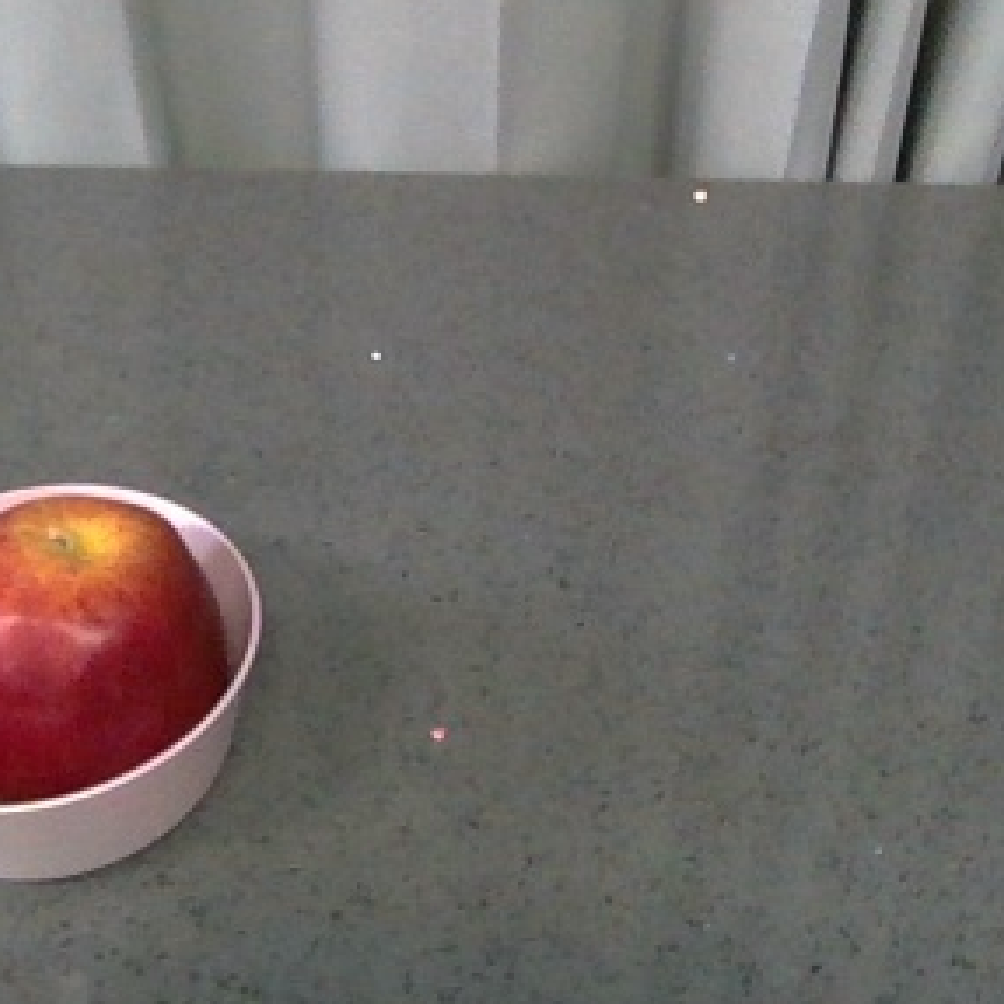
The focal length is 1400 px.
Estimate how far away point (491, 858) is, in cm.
36.9
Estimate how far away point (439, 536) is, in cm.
47.9
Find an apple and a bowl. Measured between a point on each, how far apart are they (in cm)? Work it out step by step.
Apple: pixel (75, 627), depth: about 34.8 cm
Bowl: pixel (99, 823), depth: about 35.0 cm
Gap across the image: about 5.0 cm
Depth gap = 35.0 - 34.8 = 0.2 cm
Distance = sqrt(gap across the image^2 + depth gap^2) = sqrt(5.0^2 + 0.2^2) = 5.0 cm
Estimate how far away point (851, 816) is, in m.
0.380
